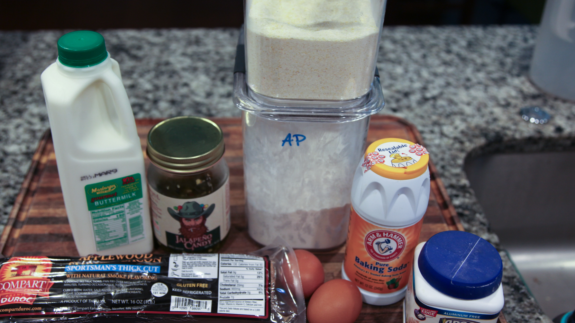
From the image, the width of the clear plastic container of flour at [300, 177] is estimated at 0.126 m.
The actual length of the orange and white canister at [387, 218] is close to 0.148 m.
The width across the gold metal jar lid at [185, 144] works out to 0.072 m.
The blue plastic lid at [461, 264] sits 0.622 m from the camera.
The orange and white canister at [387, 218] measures 0.065 m across.
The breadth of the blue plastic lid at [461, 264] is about 0.071 m.
